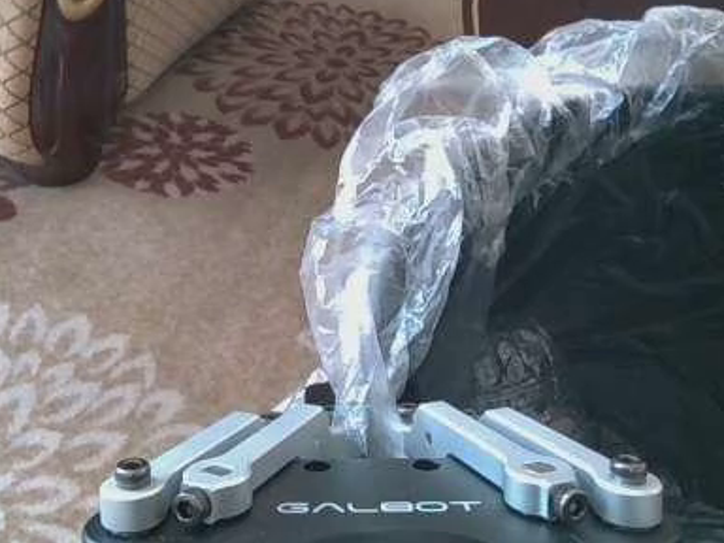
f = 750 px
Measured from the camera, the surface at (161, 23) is 102.4 centimeters away.
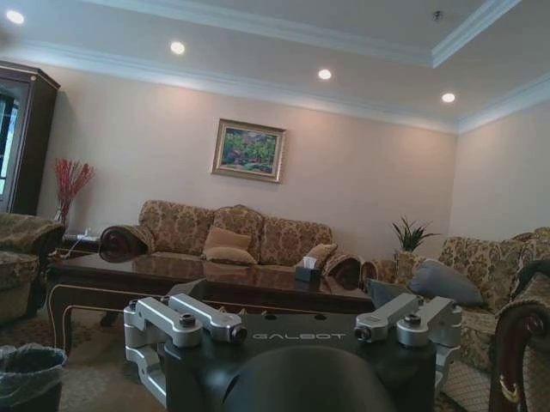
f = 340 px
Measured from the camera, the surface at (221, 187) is 384.1 centimeters away.
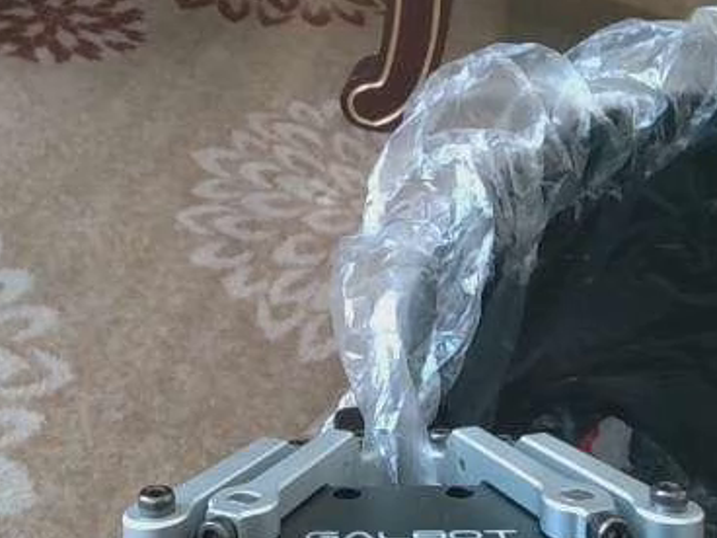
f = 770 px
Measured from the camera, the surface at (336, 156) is 84.1 centimeters away.
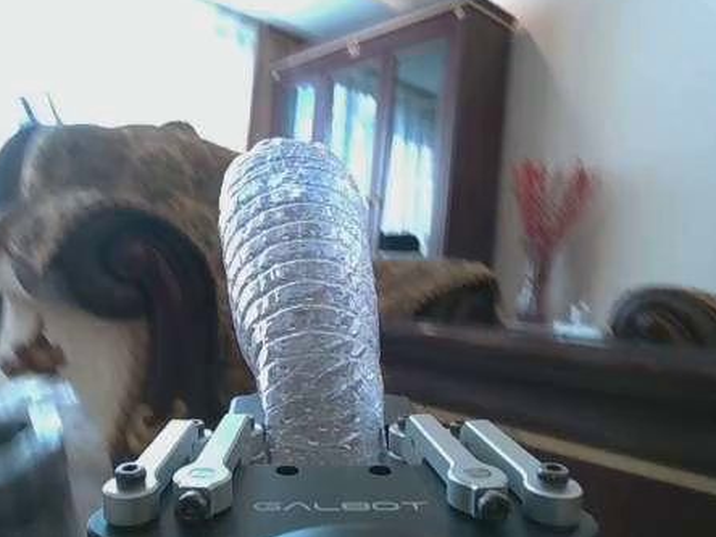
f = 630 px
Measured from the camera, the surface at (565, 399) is 64.0 centimeters away.
